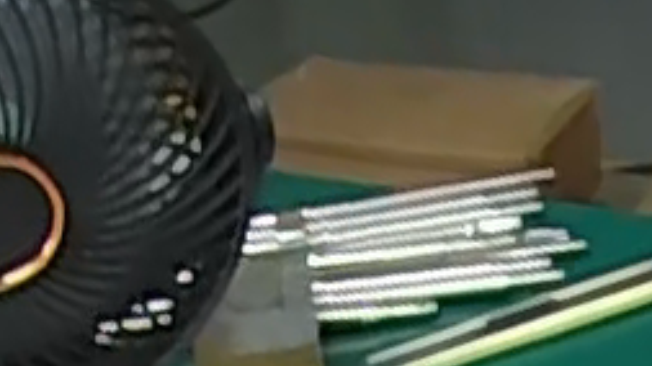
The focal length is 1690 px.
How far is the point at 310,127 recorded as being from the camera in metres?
1.54

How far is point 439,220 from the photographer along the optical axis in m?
0.67

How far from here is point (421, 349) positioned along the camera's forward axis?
1.943 feet

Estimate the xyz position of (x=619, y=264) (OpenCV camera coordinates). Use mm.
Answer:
(111, 31, 628)

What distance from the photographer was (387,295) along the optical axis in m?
0.64

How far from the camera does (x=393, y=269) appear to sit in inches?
25.50

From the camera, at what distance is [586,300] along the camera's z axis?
0.61m

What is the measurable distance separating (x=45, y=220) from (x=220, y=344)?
133mm

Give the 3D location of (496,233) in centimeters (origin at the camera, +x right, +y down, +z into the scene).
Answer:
(6.8, 2.0, 66.7)

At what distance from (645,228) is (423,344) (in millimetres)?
114

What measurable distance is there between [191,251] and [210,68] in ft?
0.18

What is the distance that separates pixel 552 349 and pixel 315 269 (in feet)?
0.33

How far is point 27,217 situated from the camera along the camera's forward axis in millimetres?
457

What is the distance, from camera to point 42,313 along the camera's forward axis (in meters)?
0.50

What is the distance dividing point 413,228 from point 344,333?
67 mm

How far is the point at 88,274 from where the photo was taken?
496 mm

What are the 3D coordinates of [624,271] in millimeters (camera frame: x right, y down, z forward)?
(111, 33, 620)
